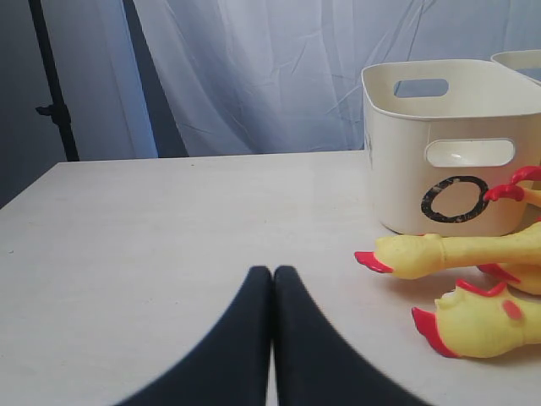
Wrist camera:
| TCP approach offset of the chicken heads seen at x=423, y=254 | 21.5 cm |
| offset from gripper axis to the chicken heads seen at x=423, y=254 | 13.0 cm to the right; 11.1 cm down |
